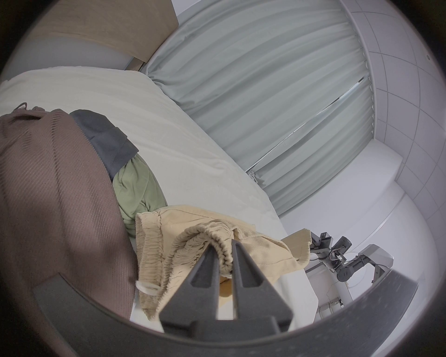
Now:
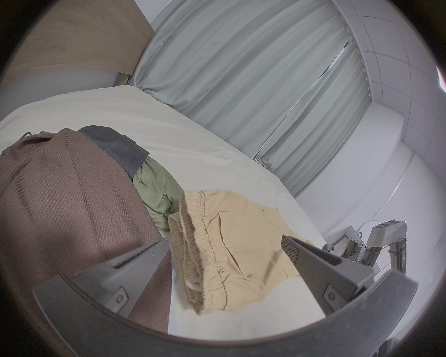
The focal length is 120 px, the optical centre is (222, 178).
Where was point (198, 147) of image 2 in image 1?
[193, 151]
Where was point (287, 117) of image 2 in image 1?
[288, 139]
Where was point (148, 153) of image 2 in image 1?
[137, 150]
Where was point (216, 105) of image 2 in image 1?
[221, 112]
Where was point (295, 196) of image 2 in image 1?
[281, 216]
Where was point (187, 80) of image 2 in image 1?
[198, 81]
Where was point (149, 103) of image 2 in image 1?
[155, 95]
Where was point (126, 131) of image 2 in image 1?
[122, 122]
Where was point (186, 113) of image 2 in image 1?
[191, 113]
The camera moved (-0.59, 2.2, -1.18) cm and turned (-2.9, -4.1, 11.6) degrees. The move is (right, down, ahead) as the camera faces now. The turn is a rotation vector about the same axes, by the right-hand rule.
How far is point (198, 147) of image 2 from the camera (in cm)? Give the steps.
In image 1: (193, 151)
Lens distortion: small
Without the rotation = (193, 151) rotated by (2.9, 4.1, -11.6) degrees = (196, 151)
Disparity in y = 151 − 147 = 4 px, too small to triangulate
Depth by eye ≈ 53.1 cm
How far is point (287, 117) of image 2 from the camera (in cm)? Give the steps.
In image 1: (288, 139)
Lens distortion: too large to triangulate
Depth by eye ≈ 113.0 cm
